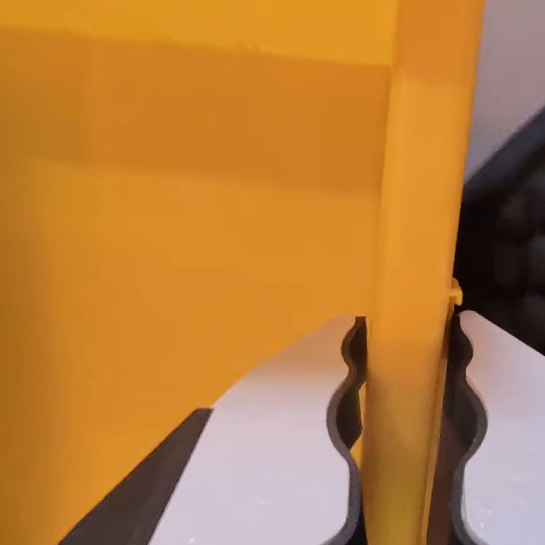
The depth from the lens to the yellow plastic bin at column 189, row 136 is 17.1 cm.
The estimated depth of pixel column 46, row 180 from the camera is 18.4 cm.
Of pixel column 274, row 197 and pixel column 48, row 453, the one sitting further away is pixel column 48, row 453.
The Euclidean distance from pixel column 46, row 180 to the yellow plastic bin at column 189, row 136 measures 4.5 cm.
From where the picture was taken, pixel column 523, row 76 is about 14.4 cm away.
